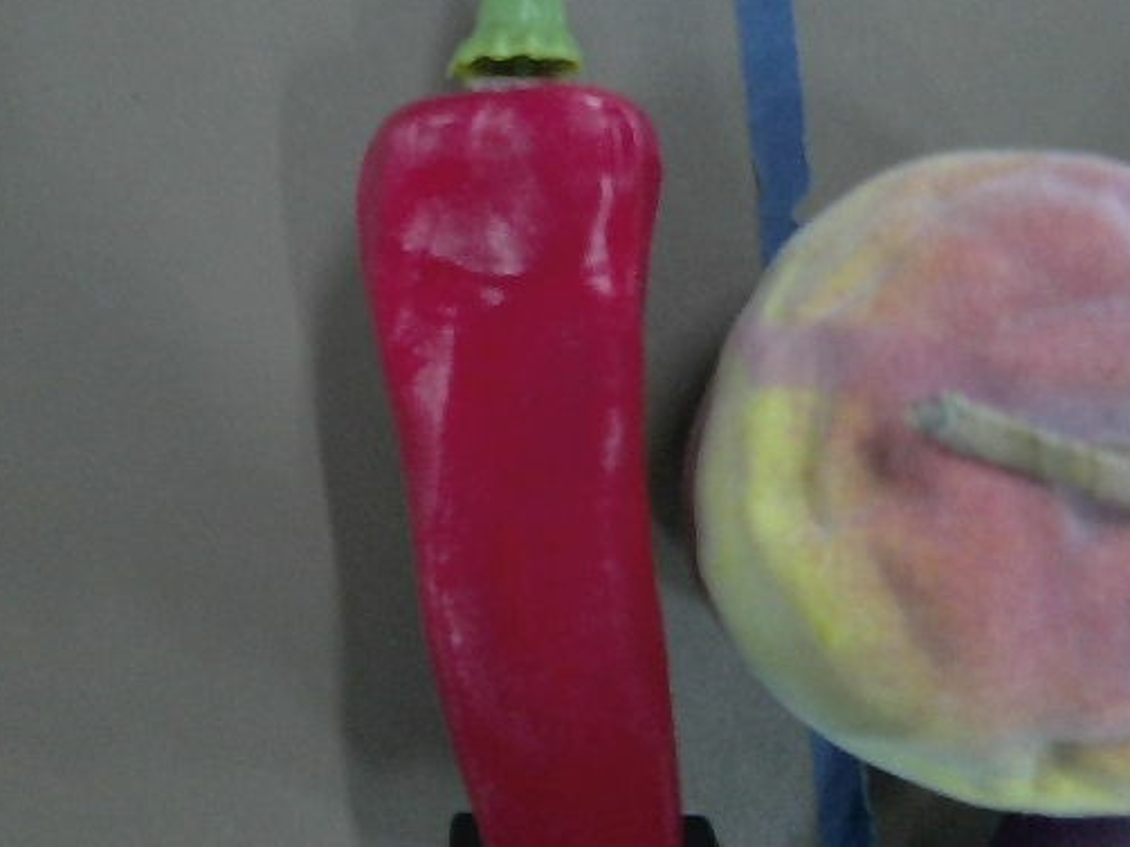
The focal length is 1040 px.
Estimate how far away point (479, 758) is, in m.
0.136
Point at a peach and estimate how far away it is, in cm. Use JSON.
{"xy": [1005, 639], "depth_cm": 11.0}
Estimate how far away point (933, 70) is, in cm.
17.5
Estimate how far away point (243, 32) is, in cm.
16.2
